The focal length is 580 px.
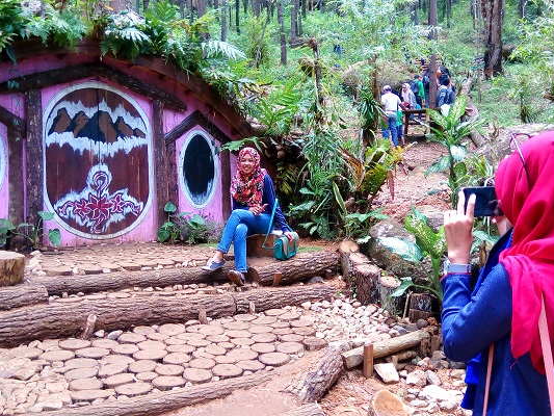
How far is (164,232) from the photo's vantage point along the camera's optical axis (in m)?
7.78

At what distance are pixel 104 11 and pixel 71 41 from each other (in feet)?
2.37

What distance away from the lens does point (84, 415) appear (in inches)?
137

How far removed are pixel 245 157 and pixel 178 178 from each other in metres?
1.88

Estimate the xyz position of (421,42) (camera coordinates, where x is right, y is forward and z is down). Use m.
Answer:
(3.00, 11.95, -3.45)

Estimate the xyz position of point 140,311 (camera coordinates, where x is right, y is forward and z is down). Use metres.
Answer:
(-1.21, 5.13, 0.92)

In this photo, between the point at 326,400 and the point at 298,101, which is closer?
the point at 326,400

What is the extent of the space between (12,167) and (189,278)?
8.52ft

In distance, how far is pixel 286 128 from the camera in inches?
326

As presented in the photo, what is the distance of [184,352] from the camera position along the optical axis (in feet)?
15.2

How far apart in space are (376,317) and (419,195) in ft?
12.7

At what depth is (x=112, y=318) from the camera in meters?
4.98

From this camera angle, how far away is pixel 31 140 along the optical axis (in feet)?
22.8

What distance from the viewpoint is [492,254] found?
66.6 inches

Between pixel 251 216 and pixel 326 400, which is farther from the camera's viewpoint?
pixel 251 216

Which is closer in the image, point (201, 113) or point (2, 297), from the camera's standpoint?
point (2, 297)

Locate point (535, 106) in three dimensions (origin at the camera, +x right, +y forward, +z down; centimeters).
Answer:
(626, 1387, -245)

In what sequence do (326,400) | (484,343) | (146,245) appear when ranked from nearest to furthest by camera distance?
1. (484,343)
2. (326,400)
3. (146,245)

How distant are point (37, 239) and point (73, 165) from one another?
3.35 feet

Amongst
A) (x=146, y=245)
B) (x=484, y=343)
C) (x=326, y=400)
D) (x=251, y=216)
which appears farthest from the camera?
(x=146, y=245)

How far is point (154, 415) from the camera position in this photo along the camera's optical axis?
12.2ft

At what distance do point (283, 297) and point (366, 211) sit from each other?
2.07 meters

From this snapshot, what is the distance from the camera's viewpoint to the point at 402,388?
14.8 feet
